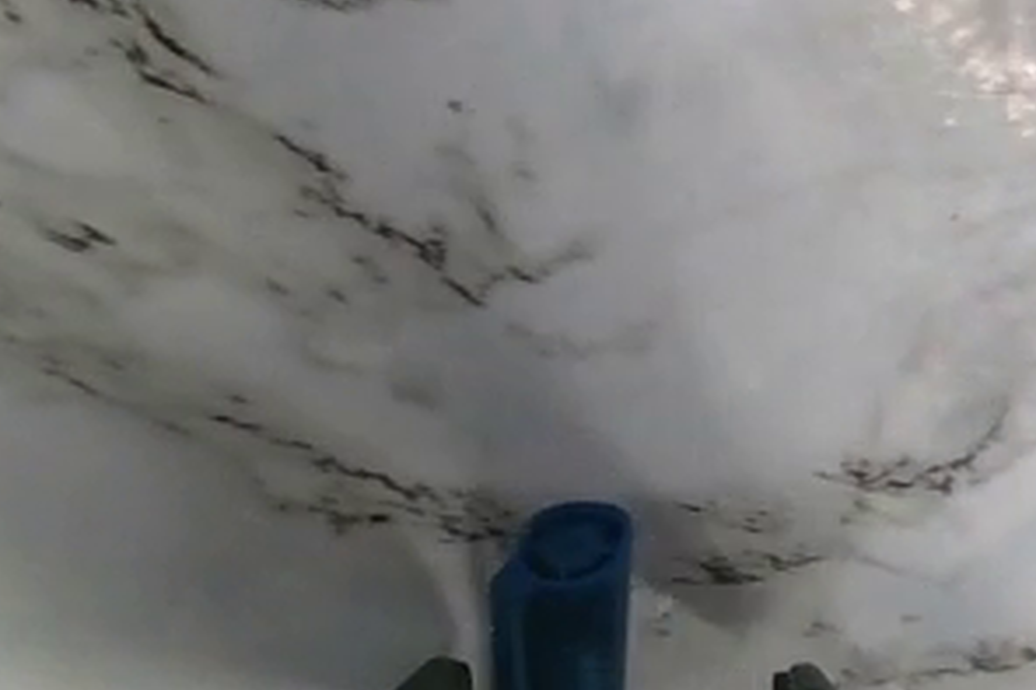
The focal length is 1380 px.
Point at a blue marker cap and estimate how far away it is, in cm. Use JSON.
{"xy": [568, 579], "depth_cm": 13.6}
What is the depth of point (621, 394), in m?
0.135
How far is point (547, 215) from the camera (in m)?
0.122
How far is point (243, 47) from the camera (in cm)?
10.7
